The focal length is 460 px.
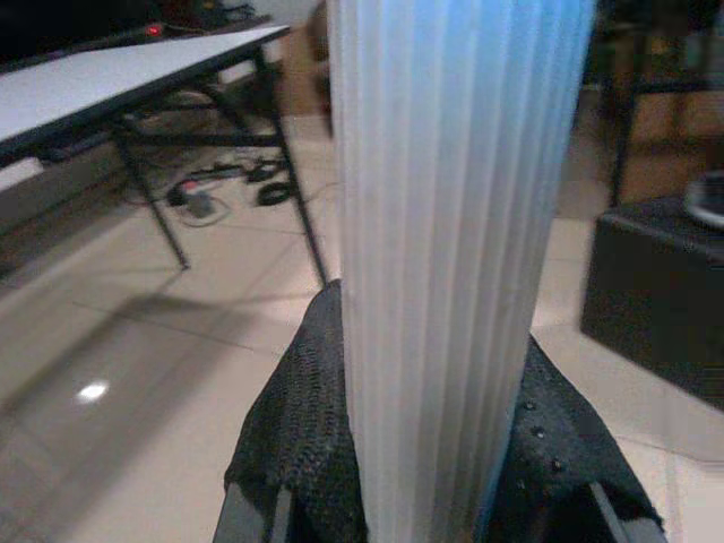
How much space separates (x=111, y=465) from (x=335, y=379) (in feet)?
3.563

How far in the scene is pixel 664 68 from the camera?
1.017 meters

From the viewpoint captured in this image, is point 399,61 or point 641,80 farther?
point 641,80

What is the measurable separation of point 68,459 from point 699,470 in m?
1.201

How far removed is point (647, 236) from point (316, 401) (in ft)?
3.005

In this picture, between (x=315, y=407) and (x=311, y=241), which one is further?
(x=311, y=241)

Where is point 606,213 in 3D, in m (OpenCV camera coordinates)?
(0.453, -0.112, 0.877)

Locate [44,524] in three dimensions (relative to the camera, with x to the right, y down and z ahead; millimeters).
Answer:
(-608, 471, 857)

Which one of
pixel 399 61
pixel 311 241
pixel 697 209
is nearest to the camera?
pixel 399 61

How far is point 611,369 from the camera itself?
0.937m

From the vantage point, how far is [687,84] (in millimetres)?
898

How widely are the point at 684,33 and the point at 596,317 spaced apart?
638 mm

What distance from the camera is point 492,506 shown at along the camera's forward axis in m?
0.064

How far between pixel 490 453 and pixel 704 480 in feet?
3.064

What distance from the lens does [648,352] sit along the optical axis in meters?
0.894

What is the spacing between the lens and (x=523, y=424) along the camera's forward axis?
0.062 meters

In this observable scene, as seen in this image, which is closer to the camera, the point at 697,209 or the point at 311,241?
the point at 697,209

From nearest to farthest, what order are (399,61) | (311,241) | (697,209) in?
(399,61) → (697,209) → (311,241)

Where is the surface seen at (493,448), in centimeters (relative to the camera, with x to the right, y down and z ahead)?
(1.5, 2.2, 5.7)

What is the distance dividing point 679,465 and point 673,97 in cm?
77.4

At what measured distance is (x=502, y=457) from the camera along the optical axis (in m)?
0.060

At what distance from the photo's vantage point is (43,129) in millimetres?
579

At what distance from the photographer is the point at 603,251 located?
887 millimetres
